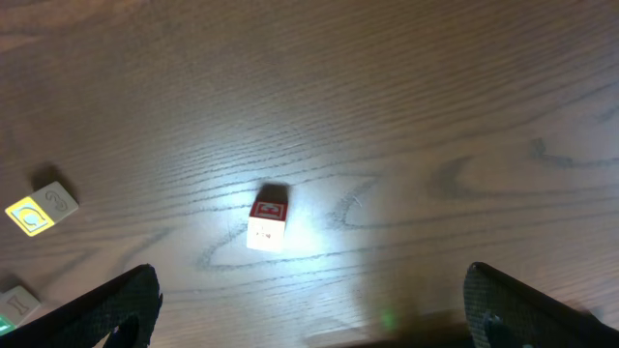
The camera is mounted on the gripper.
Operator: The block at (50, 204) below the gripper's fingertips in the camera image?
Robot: no
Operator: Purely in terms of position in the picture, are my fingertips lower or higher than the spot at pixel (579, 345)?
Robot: higher
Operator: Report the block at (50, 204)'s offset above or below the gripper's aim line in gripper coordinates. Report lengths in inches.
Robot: down by 2.4in
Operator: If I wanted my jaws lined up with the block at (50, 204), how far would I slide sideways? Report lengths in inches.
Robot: left by 8.5in
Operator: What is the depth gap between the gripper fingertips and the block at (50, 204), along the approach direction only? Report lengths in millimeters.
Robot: roughly 153mm
